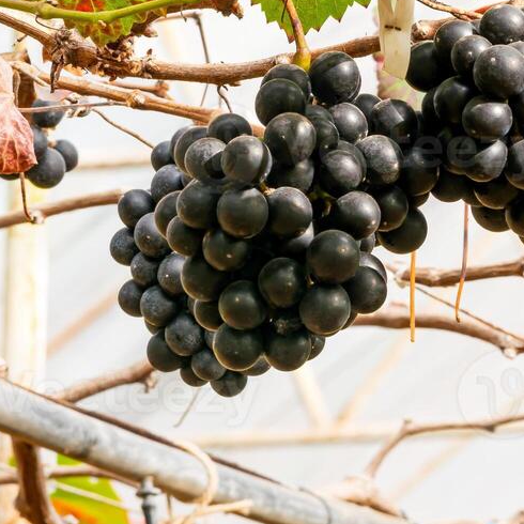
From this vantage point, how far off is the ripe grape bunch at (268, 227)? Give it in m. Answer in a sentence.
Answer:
The ripe grape bunch at (268, 227) lies at roughly 0.869 meters from the camera.
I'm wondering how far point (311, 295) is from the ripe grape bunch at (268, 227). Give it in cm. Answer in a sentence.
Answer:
Measured in 3D, the distance from the ripe grape bunch at (268, 227) to point (311, 295) is 3.3 centimeters.
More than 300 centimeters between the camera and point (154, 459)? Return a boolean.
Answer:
False
